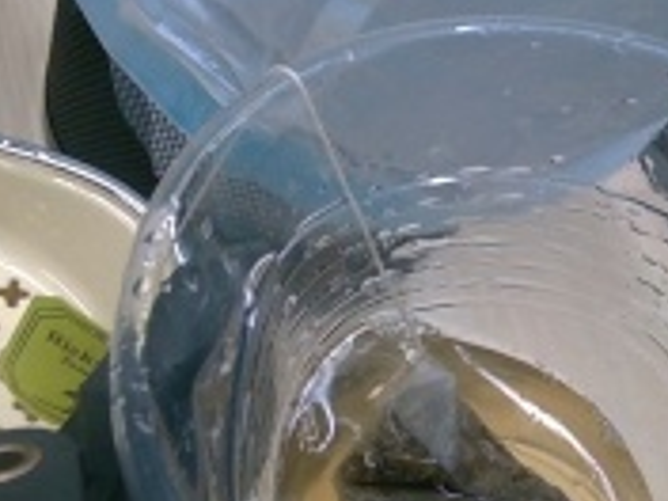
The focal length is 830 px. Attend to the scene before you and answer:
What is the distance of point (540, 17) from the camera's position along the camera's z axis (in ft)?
0.600

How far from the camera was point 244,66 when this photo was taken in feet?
0.727

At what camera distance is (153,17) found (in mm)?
228

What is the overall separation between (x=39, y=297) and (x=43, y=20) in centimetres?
23.2

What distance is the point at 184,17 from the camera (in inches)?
8.77

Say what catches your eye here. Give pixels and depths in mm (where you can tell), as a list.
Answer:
- cup [552,362]
- green tag [47,354]: 195 mm

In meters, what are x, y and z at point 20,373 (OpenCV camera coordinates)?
(-0.068, 0.027, 0.190)

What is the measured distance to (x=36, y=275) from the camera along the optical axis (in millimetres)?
205

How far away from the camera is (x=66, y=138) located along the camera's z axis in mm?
348

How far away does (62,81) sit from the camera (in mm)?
344

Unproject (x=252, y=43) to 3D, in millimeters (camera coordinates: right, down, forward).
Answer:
(-20, -53, 215)

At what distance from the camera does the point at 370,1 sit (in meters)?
0.184
